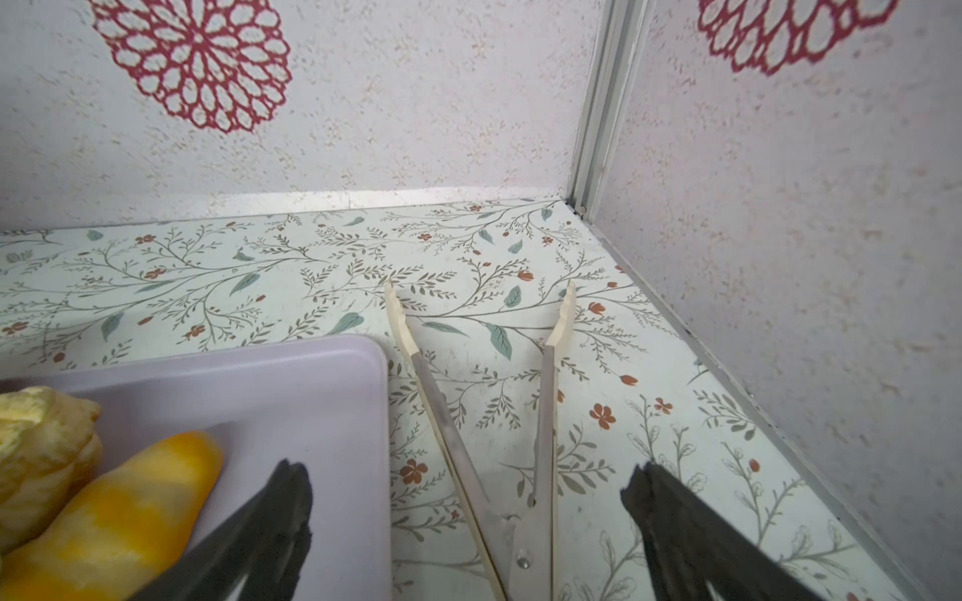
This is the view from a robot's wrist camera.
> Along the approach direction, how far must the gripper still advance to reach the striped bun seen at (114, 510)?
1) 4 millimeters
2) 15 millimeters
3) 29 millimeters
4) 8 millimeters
3
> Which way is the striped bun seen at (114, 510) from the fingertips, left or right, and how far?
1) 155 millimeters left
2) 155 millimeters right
1
